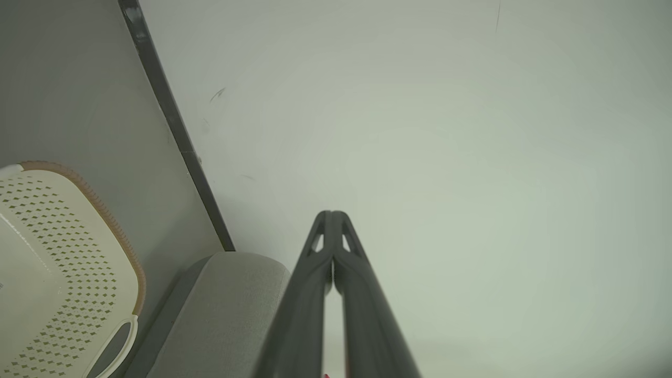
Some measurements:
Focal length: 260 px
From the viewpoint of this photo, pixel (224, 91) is 71.9 centimetres away.
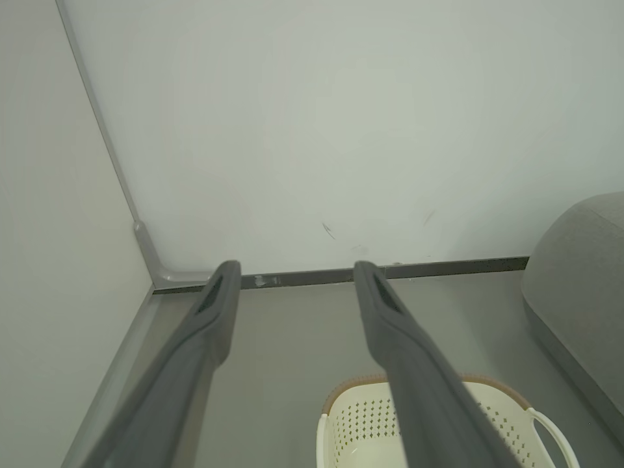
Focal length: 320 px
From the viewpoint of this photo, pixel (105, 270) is 68.0 centimetres away.
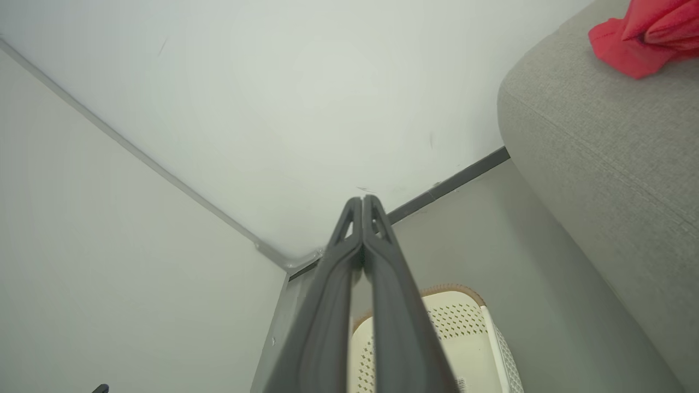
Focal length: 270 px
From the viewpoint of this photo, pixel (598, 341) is 40.5 centimetres away.
